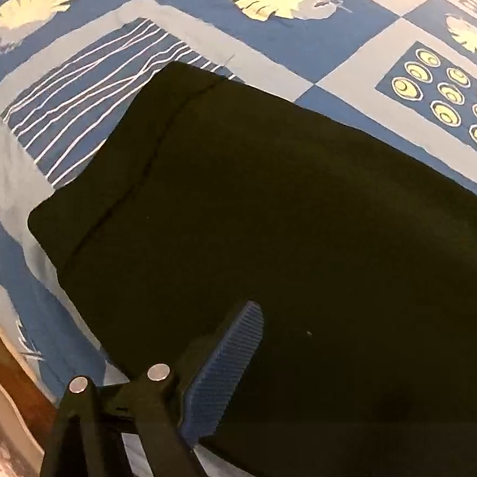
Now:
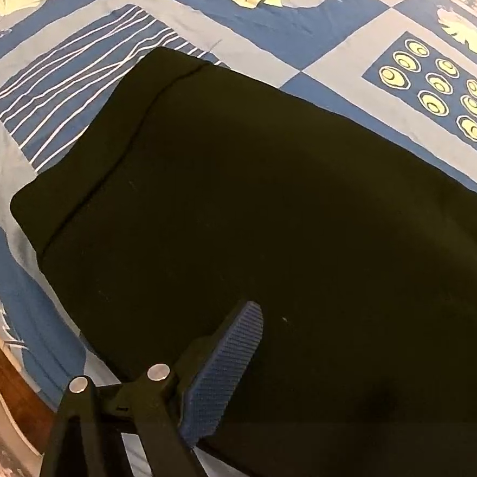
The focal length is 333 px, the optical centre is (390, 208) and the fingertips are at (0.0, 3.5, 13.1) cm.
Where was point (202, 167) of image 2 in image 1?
[220, 184]
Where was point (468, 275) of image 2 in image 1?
out of view
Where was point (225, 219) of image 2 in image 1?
[244, 236]
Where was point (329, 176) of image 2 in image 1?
[347, 191]
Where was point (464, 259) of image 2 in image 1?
out of view
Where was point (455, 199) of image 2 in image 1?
[470, 211]
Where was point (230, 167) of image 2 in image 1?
[248, 184]
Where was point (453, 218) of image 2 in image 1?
[469, 230]
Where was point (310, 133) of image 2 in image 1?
[327, 148]
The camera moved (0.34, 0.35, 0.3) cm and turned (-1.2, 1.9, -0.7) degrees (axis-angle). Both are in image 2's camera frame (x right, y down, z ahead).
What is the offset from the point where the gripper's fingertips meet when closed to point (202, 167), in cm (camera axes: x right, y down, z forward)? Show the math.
Match in image 1: (220, 184)
Lens distortion: too large to triangulate
Estimated depth ≈ 14.8 cm
Right of the camera ≈ -9.5 cm
Down from the camera ≈ -2.1 cm
From the fingertips = (right, down, depth) - fingertips = (-9.5, -2.1, 14.8) - (0.0, 3.5, 13.1) = (-9.5, -5.6, 1.7) cm
Between the fingers? no
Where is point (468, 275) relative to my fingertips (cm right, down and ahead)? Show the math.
Match in image 1: out of view, so can't triangulate
Estimated depth ≈ 19.5 cm
Right of the camera ≈ 4.8 cm
Down from the camera ≈ 4.0 cm
From the fingertips = (right, down, depth) - fingertips = (4.8, 4.0, 19.5) - (0.0, 3.5, 13.1) = (4.8, 0.5, 6.4) cm
Between the fingers? no
